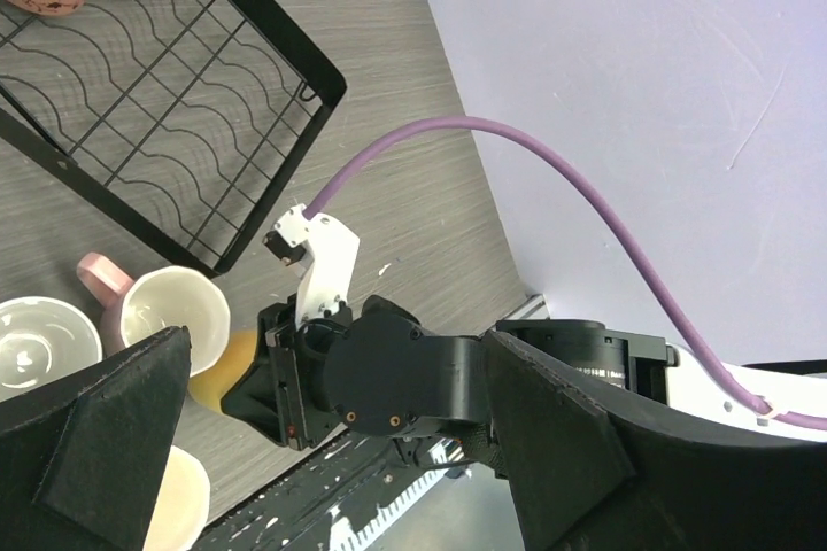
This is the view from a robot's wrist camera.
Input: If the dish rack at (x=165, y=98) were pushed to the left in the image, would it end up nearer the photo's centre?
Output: No
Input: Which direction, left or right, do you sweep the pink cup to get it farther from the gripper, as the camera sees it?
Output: Left
